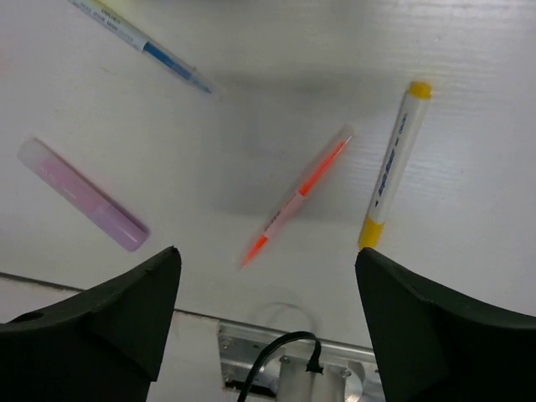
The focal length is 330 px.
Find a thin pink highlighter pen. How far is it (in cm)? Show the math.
Position in the image: (39, 159)
Edges: (22, 144), (141, 244)
Apparent span = sqrt((141 - 22)^2 + (244 - 144)^2) = 155 px
True span ≈ 12.4 cm
Depth = focal length * true span / apparent span = 330 * 12.4 / 155 = 26.4 cm
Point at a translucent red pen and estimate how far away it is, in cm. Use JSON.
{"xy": [336, 146], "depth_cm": 21.3}
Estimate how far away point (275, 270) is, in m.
0.281
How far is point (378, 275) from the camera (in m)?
0.118
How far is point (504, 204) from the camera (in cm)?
21.0
